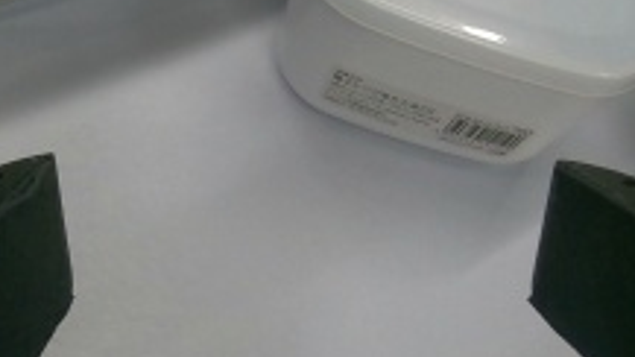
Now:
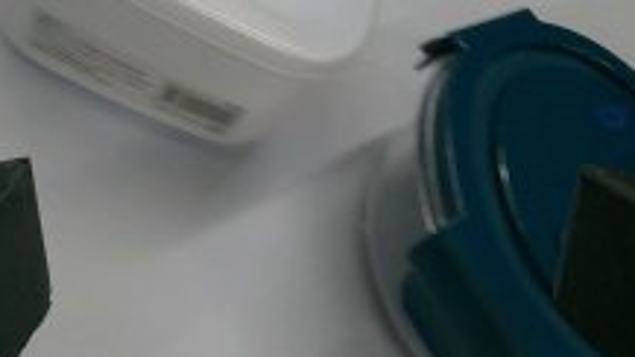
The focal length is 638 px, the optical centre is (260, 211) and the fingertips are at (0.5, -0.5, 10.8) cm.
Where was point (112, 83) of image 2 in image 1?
[399, 123]
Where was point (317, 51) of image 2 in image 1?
[609, 68]
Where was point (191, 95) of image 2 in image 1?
[478, 124]
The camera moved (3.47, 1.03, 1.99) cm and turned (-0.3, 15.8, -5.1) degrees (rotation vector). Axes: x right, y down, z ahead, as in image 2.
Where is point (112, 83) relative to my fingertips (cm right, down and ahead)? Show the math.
Match in image 1: (399, 123)
Lens distortion: small
With the camera's turn undone = (399, 123) rotated by (0.3, -15.8, 5.1) degrees = (228, 126)
Shift in x = 228 - 112 = 116 px
Pixels from centre = 228 - 260 = -32 px
Depth = (focal length * move right - pixels from centre * move ahead) / shift = (638 * 3.47 - (-32) * 1.99) / 116 = (2213.86 - (-63.68)) / 116 = 2277.54 / 116 = 19.6 cm
Right of the camera = (x - centre x) * depth / focal length = (112 - 260) * 19.6 / 638 = -4.5 cm
Down from the camera = (y - centre y) * depth / focal length = (83 - 211) * 19.6 / 638 = -3.9 cm
Offset = (right, down, depth) - fingertips = (-4.5, -3.9, 19.6) - (0.5, -0.5, 10.8) = (-5.0, -3.4, 8.8) cm
If I closed now, would that point be between the fingertips? no
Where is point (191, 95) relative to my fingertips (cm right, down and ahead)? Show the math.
Match in image 1: (478, 124)
Lens distortion: small
With the camera's turn undone = (478, 124) rotated by (0.3, -15.8, 5.1) degrees = (301, 136)
Shift in x = 301 - 191 = 110 px
Pixels from centre = 301 - 260 = 41 px
Depth = (focal length * move right - pixels from centre * move ahead) / shift = (638 * 3.47 - 41 * 1.99) / 110 = (2213.86 - 81.59) / 110 = 2132.27 / 110 = 19.4 cm
Right of the camera = (x - centre x) * depth / focal length = (191 - 260) * 19.4 / 638 = -2.1 cm
Down from the camera = (y - centre y) * depth / focal length = (95 - 211) * 19.4 / 638 = -3.5 cm
Offset = (right, down, depth) - fingertips = (-2.1, -3.5, 19.4) - (0.5, -0.5, 10.8) = (-2.6, -3.0, 8.6) cm
If I closed now, would that point be between the fingertips? no
